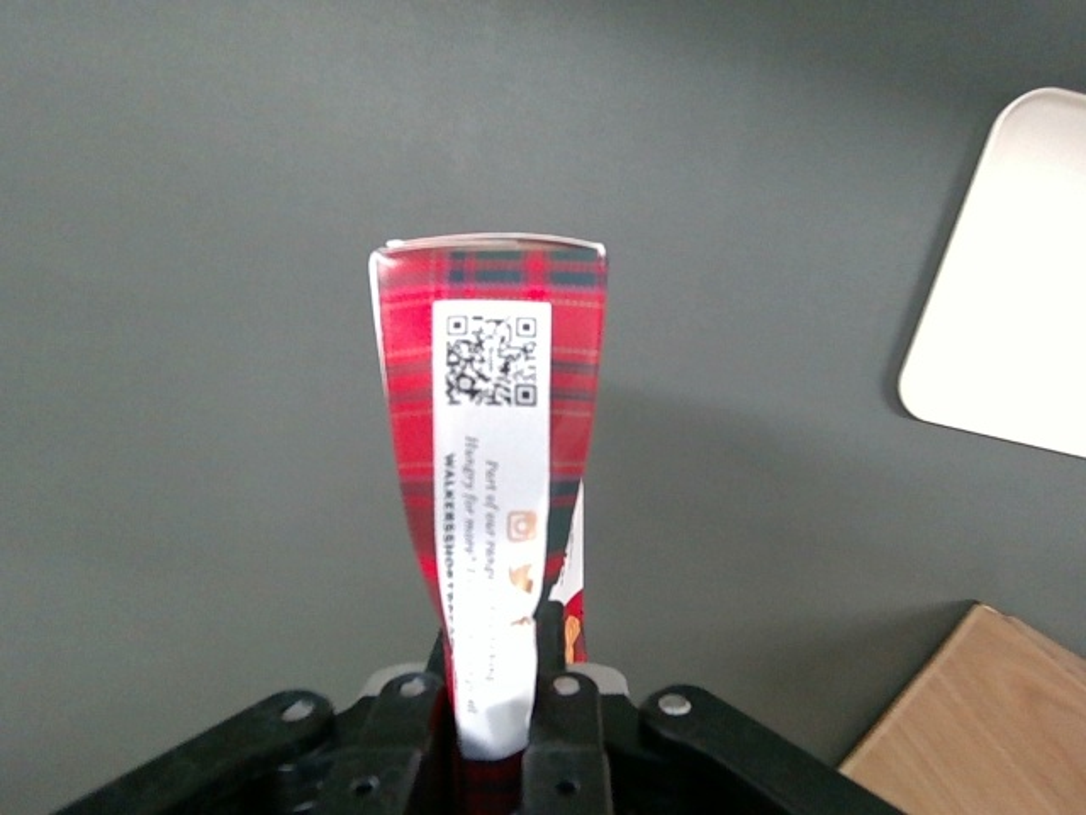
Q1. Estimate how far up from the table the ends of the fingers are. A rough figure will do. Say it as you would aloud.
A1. four hundred ten millimetres

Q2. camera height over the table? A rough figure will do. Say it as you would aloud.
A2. five hundred fifty-four millimetres

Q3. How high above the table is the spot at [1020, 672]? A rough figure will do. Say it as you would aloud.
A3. eighty-three millimetres

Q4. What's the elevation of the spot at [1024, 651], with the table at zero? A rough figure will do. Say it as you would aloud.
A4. seventy-three millimetres

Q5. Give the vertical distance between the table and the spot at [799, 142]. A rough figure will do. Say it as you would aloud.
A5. zero millimetres

